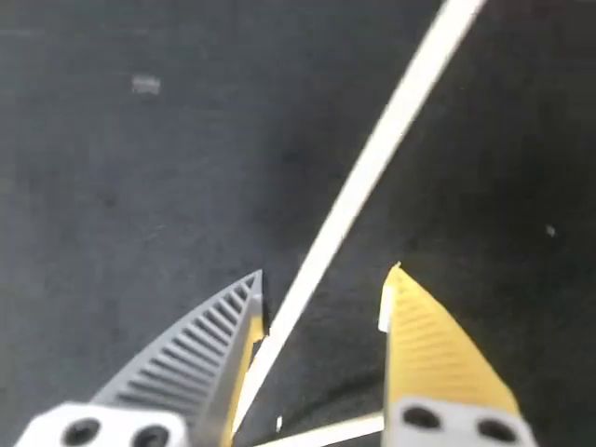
Pixel (80, 41) appears at a camera distance of 0.11 m.
The distance between the camera and pixel (489, 103) comes out to 0.12 m.
The Euclidean distance from pixel (127, 105) to pixel (80, 41) measures 0.02 m.
In the real scene, pixel (83, 101) and pixel (366, 31) are separated by 0.08 m, point to point.
